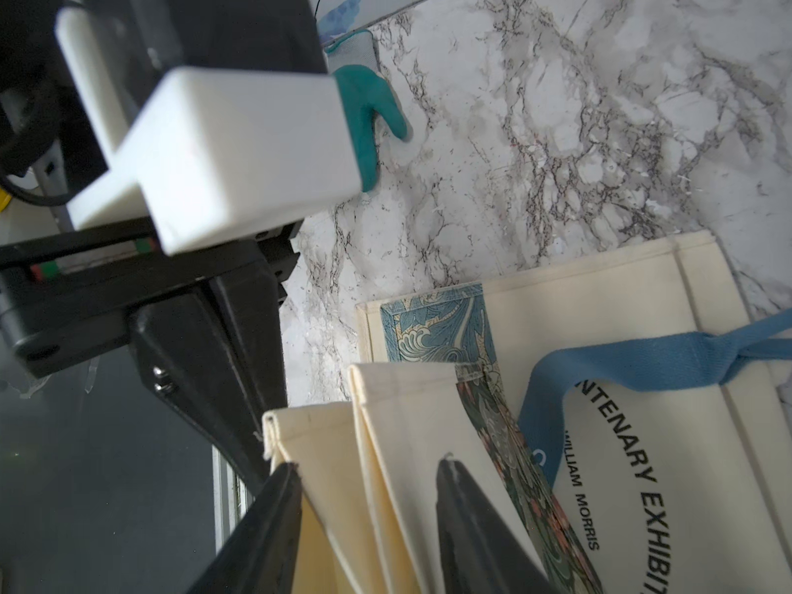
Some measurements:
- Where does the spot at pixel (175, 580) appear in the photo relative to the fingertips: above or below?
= Below
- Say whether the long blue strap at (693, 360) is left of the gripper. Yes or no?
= No
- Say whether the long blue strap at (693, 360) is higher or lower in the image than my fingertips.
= Higher
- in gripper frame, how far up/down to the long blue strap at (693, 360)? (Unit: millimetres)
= down 63
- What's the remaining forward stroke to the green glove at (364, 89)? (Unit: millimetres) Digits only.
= 414
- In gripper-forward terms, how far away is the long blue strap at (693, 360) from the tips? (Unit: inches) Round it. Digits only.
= 6
